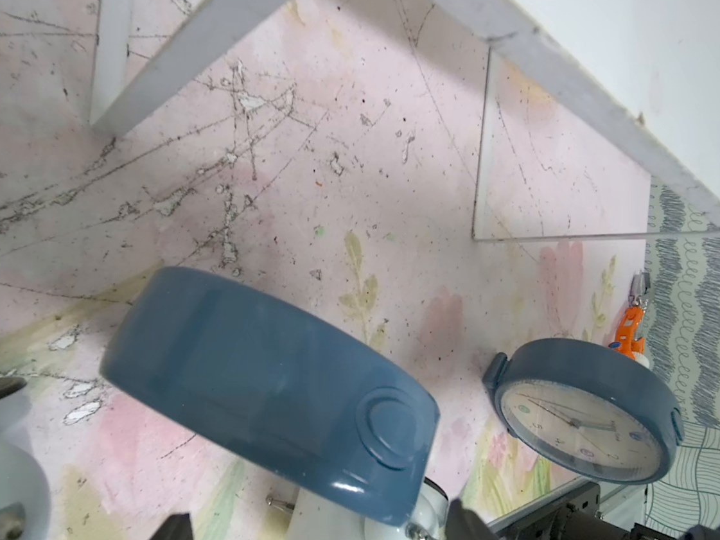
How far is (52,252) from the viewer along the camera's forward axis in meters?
0.167

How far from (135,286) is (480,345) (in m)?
0.286

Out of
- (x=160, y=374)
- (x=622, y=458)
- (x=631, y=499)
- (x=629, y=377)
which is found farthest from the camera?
(x=631, y=499)

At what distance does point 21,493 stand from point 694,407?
2.679 feet

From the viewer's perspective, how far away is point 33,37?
0.163 metres

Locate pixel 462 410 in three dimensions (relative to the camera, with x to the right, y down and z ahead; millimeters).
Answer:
(83, 111, 365)

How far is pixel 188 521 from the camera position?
89 millimetres

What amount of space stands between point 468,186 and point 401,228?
0.085m

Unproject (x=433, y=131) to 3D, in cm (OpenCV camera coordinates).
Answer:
(5.2, -9.4, 33.0)

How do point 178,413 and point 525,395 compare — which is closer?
point 178,413

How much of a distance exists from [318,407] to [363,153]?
0.201 m

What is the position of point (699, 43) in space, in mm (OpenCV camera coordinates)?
(123, -77, 175)

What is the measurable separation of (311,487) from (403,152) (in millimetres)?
242

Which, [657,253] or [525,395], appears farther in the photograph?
[657,253]

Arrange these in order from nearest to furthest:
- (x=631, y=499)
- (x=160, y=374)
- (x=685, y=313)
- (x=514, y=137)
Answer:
(x=160, y=374) → (x=514, y=137) → (x=631, y=499) → (x=685, y=313)

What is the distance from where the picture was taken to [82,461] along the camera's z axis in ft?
0.573

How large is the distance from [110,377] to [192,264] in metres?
0.092

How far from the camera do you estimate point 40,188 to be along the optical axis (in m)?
0.165

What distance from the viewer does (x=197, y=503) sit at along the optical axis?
0.689 ft

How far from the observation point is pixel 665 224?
28.16 inches

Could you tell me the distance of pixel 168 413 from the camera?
0.353ft

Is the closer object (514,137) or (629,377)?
(629,377)

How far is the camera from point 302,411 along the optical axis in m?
0.109
